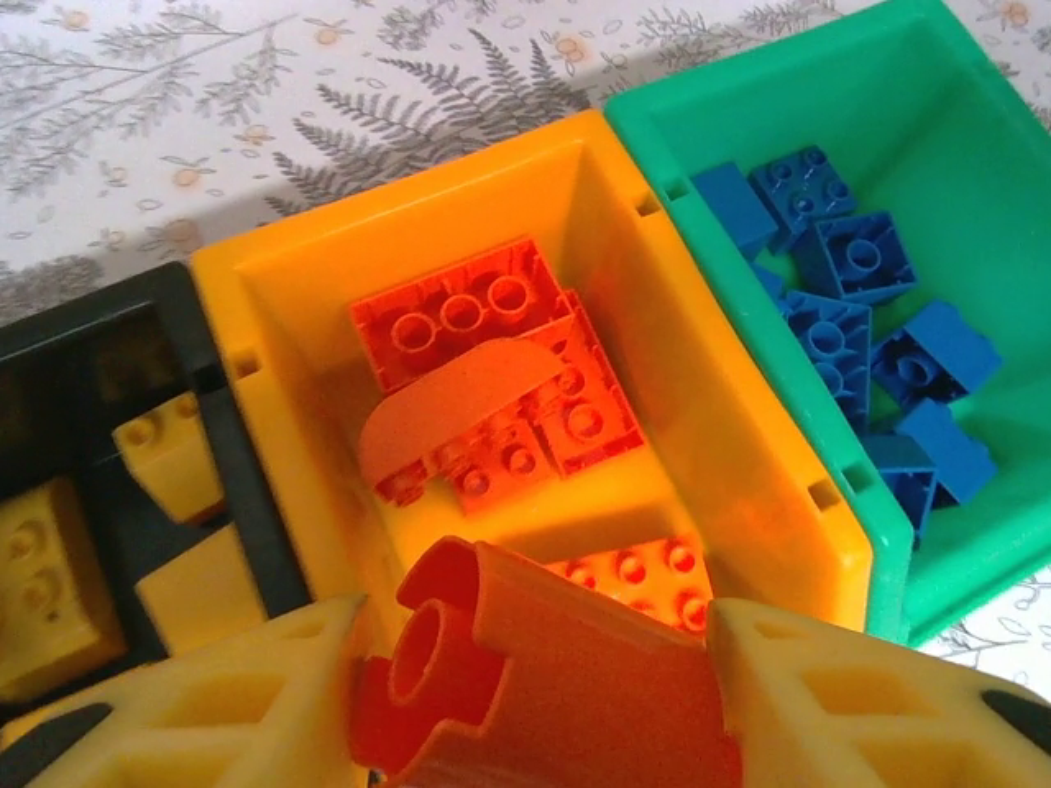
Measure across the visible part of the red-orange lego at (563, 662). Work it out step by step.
Real span ≈ 4.5 cm
Opposite edges: (367, 662), (710, 662)
Apparent span = 710 - 367 = 343 px
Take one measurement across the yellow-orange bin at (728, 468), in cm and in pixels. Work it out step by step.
Real span ≈ 11.9 cm
Opposite edges: (287, 525), (751, 359)
Apparent span = √((751 - 287)² + (525 - 359)²) = 493 px
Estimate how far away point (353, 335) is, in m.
0.218
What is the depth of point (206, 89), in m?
0.268
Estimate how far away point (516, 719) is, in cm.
7.2
